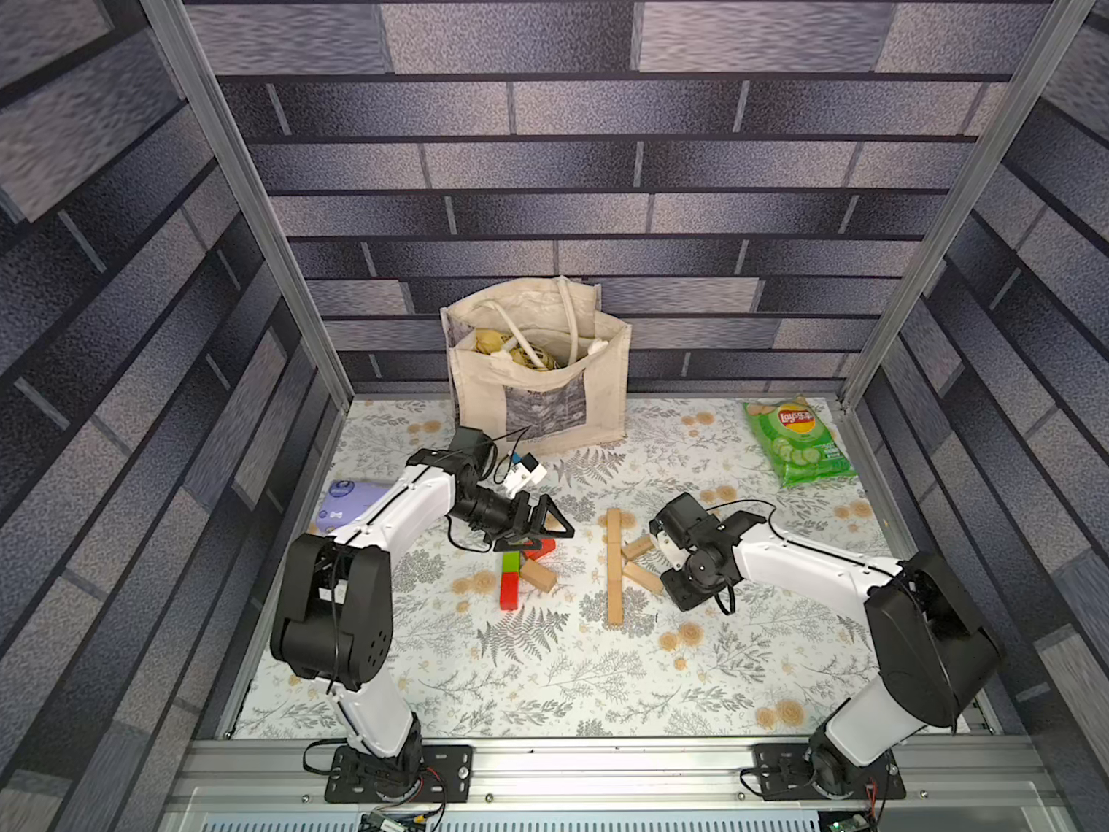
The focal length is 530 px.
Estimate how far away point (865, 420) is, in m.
1.225
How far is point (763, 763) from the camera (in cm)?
76.1
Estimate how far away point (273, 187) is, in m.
0.896
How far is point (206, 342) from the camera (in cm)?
80.0
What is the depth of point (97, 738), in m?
0.620
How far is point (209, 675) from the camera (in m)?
0.812
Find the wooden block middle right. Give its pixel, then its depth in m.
(616, 589), 0.930 m
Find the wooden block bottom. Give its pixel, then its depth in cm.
(613, 561), 96.6 cm
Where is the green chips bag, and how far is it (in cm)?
(792, 436), 107.9 cm
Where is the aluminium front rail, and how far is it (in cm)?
(654, 774), 77.0 cm
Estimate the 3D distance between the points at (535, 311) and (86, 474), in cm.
74.8
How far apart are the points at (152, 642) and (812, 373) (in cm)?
131.1
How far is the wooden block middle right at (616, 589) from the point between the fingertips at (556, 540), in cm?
16.7
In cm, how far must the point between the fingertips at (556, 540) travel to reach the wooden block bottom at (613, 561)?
16.9
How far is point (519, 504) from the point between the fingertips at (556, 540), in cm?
10.8
